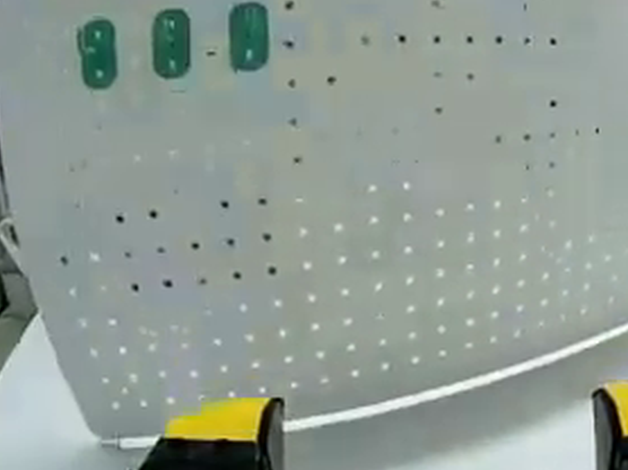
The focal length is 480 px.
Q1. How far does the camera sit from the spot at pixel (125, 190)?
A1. 30.9 centimeters.

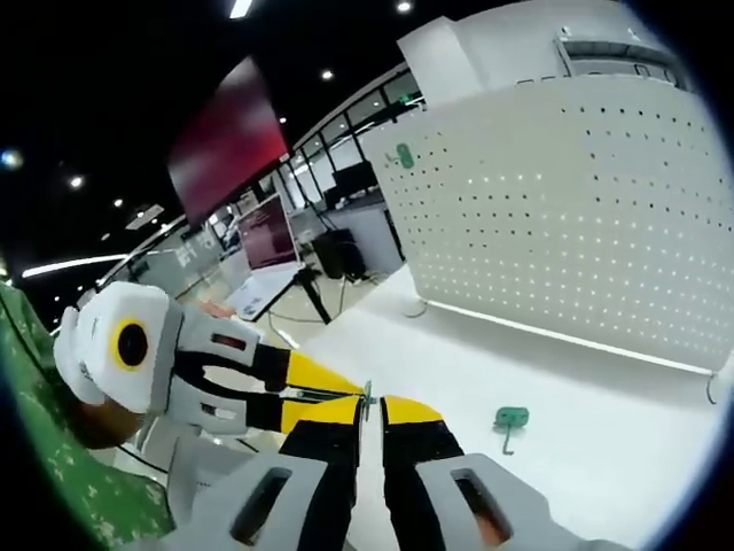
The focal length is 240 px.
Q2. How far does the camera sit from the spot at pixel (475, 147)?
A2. 26.0 centimeters.

